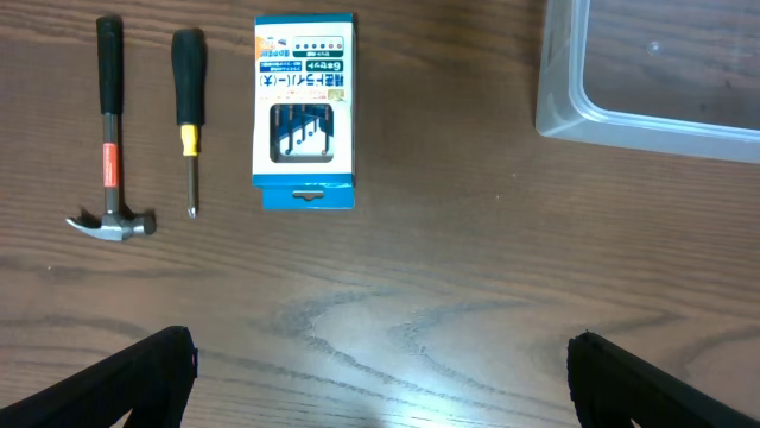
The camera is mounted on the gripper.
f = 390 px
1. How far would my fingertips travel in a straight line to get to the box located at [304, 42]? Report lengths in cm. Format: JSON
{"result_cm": 26.3}
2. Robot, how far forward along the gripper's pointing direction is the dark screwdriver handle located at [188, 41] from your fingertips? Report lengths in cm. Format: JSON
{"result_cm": 26.6}
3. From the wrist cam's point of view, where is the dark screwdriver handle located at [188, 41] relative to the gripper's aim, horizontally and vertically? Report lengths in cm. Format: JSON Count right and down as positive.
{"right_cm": -15.6, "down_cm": -6.2}
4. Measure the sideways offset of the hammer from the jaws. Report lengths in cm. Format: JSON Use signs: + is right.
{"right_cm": -21.5}
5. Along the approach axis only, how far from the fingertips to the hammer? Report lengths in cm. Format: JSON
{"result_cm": 19.9}
